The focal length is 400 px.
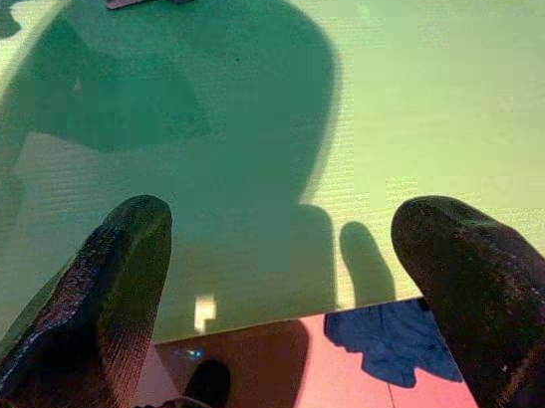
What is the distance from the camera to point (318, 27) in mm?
209

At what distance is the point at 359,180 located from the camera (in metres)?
0.181

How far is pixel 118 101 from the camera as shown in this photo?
174 mm

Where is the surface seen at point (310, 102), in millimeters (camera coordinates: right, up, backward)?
(18, 49, -192)

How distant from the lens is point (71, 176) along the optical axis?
0.519 feet

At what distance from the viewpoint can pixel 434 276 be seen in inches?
3.49

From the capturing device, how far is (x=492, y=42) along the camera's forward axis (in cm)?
23.1

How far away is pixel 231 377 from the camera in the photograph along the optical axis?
26.05 inches

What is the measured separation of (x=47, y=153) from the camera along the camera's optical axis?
0.160 meters

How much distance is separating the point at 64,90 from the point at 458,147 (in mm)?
187

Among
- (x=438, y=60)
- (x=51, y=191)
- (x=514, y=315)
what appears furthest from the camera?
(x=438, y=60)

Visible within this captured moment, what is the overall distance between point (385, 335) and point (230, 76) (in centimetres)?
64.0

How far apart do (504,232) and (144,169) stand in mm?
132

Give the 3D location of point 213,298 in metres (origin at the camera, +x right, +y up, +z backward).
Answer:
(-0.022, -0.035, -0.152)

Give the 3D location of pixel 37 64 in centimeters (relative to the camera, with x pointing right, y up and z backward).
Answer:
(-10.6, 6.3, -17.3)

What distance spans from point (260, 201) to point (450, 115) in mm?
112

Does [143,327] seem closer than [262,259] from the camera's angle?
Yes

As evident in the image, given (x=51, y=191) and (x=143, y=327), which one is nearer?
(x=143, y=327)

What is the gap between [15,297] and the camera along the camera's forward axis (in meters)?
0.139

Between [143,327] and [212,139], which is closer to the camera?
[143,327]

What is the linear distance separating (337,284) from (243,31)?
5.18 inches

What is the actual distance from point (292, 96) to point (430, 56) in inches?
3.38

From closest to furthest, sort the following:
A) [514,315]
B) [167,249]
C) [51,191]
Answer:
[514,315], [167,249], [51,191]
